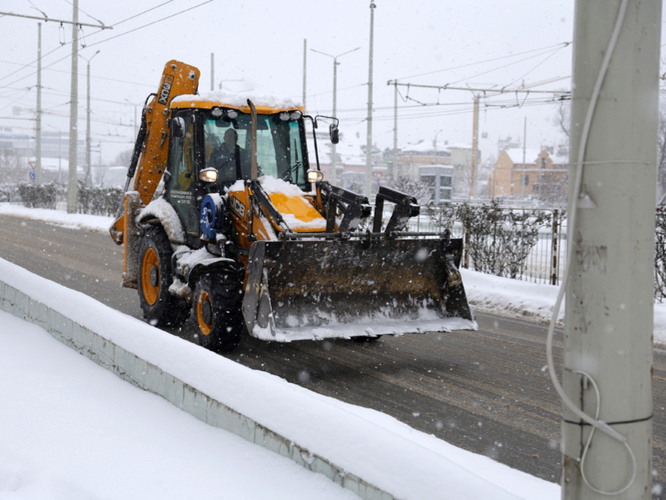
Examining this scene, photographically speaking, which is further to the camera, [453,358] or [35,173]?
[35,173]

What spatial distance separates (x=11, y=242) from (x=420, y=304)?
13.4m

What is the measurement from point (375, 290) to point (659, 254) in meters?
5.45

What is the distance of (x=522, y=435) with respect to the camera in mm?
4827

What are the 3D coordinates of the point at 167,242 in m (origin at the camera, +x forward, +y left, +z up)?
(8.22, 2.05, 0.10)

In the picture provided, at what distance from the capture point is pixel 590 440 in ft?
7.39

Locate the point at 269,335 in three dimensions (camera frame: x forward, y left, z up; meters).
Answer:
(5.90, 0.56, -0.76)

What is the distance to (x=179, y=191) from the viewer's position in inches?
317

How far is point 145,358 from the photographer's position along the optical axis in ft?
15.2

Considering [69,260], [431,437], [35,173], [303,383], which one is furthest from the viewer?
[35,173]

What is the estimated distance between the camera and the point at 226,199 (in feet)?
23.8

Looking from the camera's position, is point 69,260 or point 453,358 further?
point 69,260

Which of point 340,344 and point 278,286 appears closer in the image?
point 278,286

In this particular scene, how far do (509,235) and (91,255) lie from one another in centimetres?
903

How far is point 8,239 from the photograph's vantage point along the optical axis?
17.4 metres

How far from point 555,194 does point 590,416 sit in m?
50.8

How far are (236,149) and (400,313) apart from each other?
2632 millimetres

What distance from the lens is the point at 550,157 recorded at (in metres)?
79.6

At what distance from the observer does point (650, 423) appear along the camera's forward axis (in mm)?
2299

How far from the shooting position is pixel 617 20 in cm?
216

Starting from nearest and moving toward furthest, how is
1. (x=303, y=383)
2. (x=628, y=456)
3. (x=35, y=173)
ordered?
(x=628, y=456)
(x=303, y=383)
(x=35, y=173)

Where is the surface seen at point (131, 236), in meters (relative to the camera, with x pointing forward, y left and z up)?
(8.87, 2.70, 0.18)

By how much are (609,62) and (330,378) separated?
14.7ft
